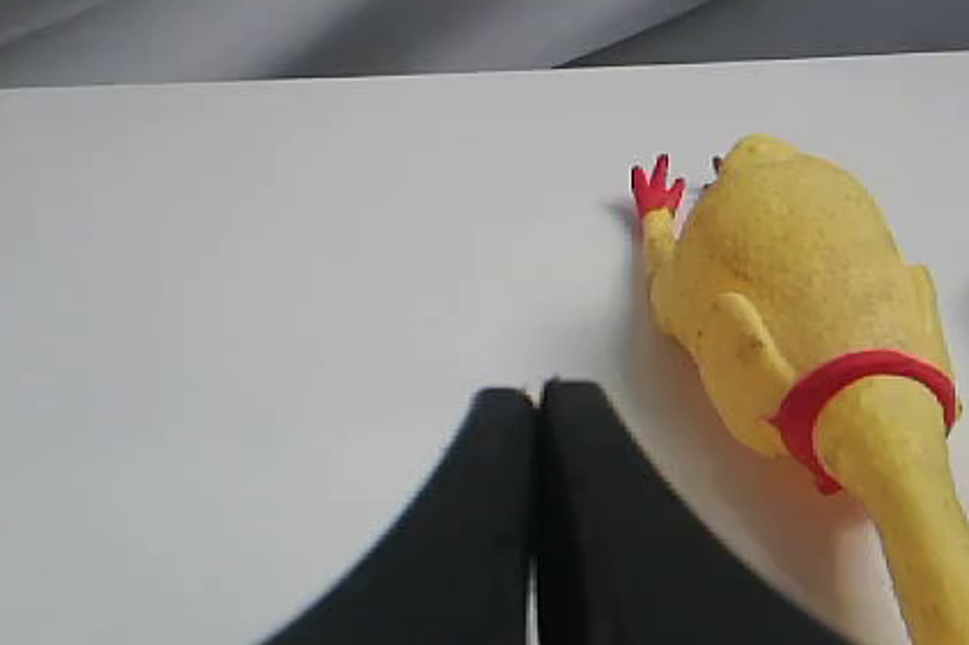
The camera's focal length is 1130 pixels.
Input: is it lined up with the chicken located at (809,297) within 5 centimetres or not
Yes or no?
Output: no
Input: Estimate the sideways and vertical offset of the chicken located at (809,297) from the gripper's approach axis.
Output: 8.1 centimetres right and 6.9 centimetres down
